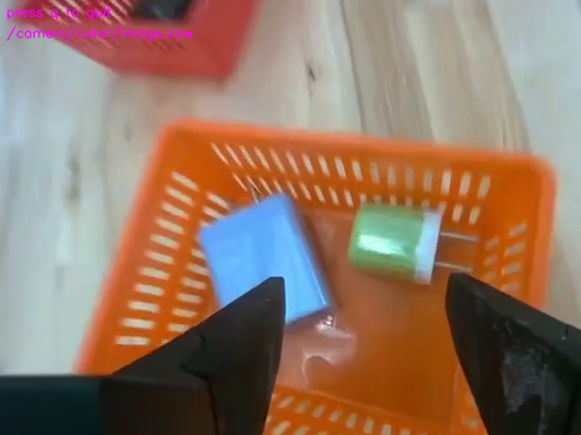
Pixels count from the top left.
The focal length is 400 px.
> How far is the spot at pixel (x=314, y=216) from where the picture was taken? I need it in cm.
20.1 cm.
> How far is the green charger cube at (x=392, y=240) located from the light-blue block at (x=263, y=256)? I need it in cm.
5.5 cm.
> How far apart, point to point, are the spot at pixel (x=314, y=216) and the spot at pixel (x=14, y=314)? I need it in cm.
18.2 cm.
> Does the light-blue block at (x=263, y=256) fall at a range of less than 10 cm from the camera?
No.
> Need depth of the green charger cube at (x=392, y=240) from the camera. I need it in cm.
15.8 cm.
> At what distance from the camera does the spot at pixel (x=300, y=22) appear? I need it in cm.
24.7 cm.
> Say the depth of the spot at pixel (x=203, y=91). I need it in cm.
25.3 cm.
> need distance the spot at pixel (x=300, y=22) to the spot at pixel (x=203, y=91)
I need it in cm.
7.3 cm.
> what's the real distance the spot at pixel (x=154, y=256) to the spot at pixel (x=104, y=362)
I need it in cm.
4.4 cm.
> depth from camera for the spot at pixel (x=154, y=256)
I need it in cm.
17.6 cm.
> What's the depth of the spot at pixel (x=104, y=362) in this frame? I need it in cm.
15.9 cm.
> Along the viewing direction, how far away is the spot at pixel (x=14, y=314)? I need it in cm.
24.3 cm.
